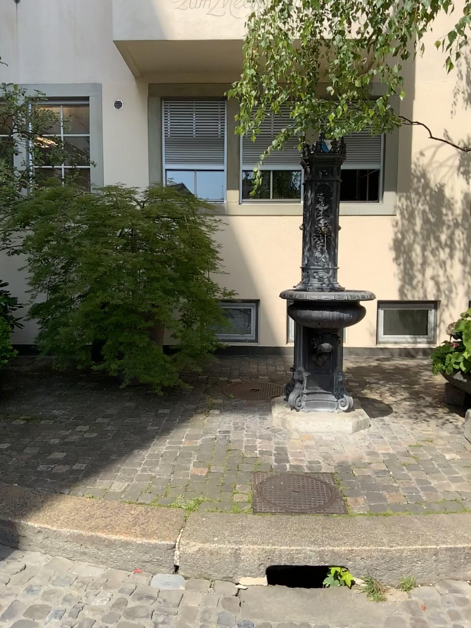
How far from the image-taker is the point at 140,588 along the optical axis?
228 centimetres

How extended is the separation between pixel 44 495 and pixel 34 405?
167cm

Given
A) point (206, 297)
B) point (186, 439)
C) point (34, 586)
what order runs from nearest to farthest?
point (34, 586) < point (186, 439) < point (206, 297)

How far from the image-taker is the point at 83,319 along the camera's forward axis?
4328 mm

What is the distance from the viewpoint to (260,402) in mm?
4527

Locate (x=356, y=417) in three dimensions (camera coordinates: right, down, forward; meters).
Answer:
(0.91, 0.80, 3.97)

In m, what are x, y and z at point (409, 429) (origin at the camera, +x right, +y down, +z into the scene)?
(1.27, 0.86, 3.83)

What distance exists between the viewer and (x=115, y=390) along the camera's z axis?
4.85 meters

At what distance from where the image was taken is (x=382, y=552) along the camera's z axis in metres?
2.43

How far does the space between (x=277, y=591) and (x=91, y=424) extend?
6.76 feet

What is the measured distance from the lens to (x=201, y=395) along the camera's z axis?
4727 millimetres

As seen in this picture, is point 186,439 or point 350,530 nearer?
point 350,530

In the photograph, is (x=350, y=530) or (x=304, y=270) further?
(x=304, y=270)

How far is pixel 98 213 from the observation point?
4.36 metres

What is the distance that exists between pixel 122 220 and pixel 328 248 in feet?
5.67

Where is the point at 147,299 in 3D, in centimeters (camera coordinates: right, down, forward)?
(-74, -11, 434)

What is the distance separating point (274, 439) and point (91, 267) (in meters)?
1.98

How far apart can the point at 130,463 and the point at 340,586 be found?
144cm

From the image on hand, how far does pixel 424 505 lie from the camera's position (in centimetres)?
274

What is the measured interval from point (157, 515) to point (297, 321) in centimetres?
158

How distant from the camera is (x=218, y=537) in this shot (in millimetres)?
2473

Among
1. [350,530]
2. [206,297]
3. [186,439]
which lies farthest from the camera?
[206,297]

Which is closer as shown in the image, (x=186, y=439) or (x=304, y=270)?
(x=186, y=439)
